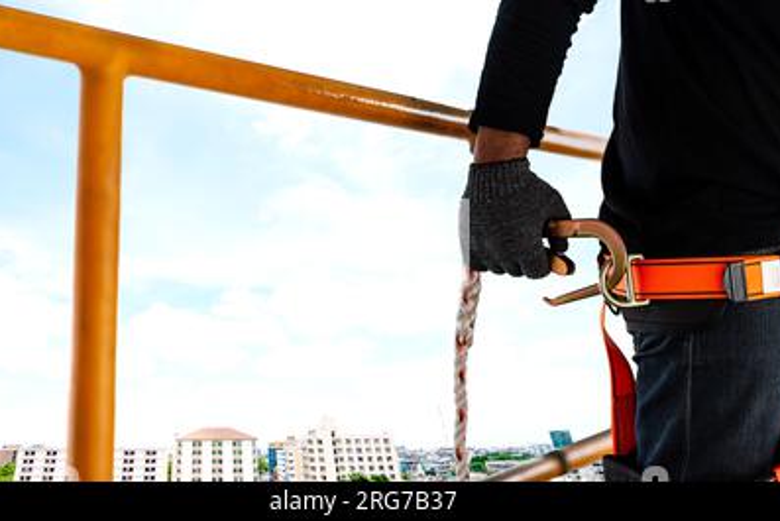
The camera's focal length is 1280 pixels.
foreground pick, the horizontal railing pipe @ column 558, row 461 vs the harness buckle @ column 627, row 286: harness buckle
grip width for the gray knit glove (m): 0.100
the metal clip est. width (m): 0.091
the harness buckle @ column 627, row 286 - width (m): 0.045
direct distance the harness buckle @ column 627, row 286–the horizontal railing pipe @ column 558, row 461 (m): 0.453
